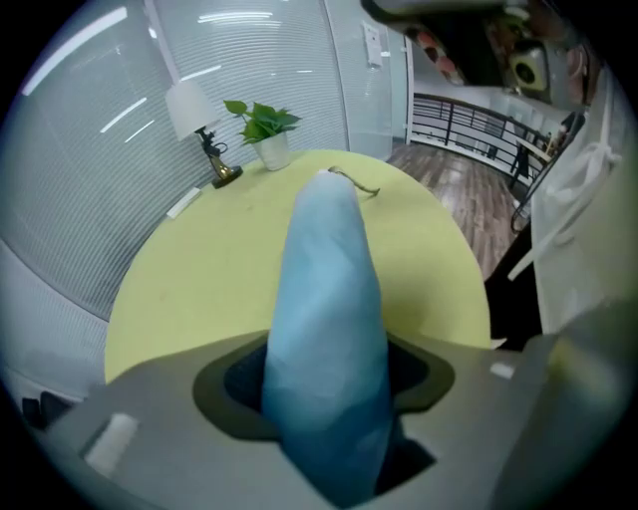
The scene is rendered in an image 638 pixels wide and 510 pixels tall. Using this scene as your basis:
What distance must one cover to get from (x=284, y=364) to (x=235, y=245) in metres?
0.221

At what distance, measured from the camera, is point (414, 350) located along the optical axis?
0.217 ft

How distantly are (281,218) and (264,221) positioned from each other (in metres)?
0.034

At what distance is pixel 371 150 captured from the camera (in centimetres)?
152.5

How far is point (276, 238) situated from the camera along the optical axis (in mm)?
225

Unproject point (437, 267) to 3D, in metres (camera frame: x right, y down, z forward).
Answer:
(0.138, 0.016, 0.154)

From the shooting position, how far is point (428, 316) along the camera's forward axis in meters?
0.126

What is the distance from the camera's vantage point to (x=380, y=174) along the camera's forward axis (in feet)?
0.954

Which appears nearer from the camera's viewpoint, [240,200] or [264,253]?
[264,253]

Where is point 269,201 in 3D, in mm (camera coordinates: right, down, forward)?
(-110, -113, 301)

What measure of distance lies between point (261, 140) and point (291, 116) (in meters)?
0.118

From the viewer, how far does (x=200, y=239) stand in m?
0.279

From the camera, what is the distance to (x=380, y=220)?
0.692 ft

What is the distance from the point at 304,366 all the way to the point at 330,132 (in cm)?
138.5

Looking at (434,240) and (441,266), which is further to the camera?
(434,240)

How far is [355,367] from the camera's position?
7.0 cm
